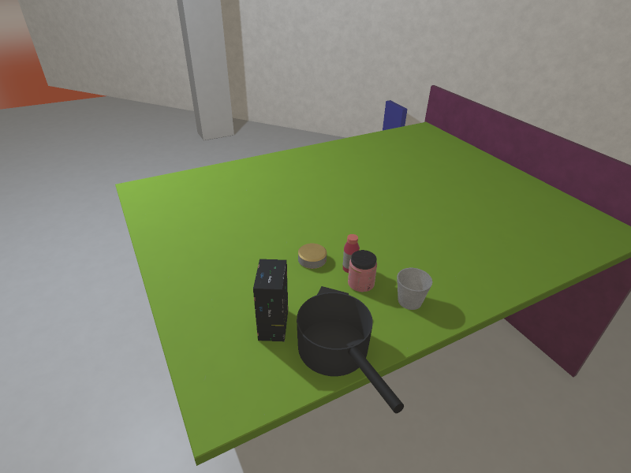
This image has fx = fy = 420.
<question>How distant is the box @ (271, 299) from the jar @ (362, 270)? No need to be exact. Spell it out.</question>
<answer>twenty-eight centimetres</answer>
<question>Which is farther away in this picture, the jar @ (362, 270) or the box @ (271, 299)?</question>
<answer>the jar</answer>
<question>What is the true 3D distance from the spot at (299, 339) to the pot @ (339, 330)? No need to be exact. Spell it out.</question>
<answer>thirteen centimetres</answer>
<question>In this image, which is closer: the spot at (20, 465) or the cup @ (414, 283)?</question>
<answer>the cup @ (414, 283)</answer>
